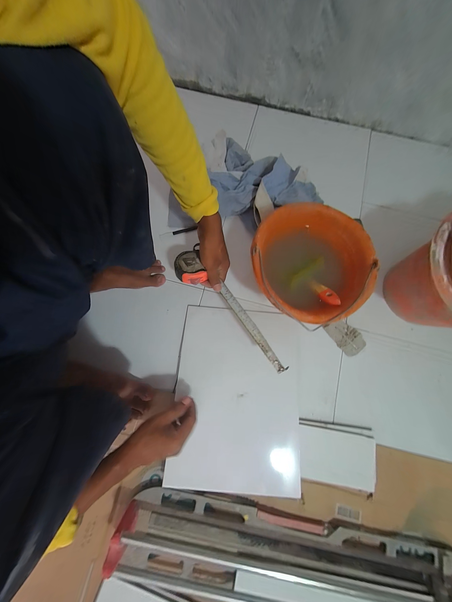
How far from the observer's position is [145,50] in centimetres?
20.4

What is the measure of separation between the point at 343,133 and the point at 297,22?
0.322 metres

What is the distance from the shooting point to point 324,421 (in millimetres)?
475

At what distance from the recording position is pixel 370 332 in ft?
1.747

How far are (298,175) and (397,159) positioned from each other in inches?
20.43

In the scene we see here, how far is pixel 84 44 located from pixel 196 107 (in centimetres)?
80.6

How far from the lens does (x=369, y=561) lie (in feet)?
1.341

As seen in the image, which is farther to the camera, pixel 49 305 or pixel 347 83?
pixel 347 83

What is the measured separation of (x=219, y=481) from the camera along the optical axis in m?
0.425

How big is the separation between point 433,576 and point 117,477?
0.671 m

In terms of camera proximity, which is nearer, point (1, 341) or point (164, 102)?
point (1, 341)

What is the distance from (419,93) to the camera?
1.832ft

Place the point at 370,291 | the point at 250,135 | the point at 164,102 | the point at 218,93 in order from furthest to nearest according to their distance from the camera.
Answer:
the point at 250,135 → the point at 218,93 → the point at 370,291 → the point at 164,102

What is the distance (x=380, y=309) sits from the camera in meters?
0.526

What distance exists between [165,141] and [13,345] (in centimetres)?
31.8

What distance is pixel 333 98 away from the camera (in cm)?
61.2

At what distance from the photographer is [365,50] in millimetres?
500

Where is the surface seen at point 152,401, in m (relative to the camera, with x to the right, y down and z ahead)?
(-0.183, 0.250, 0.482)

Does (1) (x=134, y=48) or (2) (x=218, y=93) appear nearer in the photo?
(1) (x=134, y=48)

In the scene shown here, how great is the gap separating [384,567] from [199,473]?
0.427 metres

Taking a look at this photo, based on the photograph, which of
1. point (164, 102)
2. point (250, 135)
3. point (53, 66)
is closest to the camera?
point (53, 66)

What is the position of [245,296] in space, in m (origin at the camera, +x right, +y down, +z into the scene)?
(0.054, -0.013, 0.547)

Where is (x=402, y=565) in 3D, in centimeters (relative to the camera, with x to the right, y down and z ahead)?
(37.3, 55.9, 41.0)
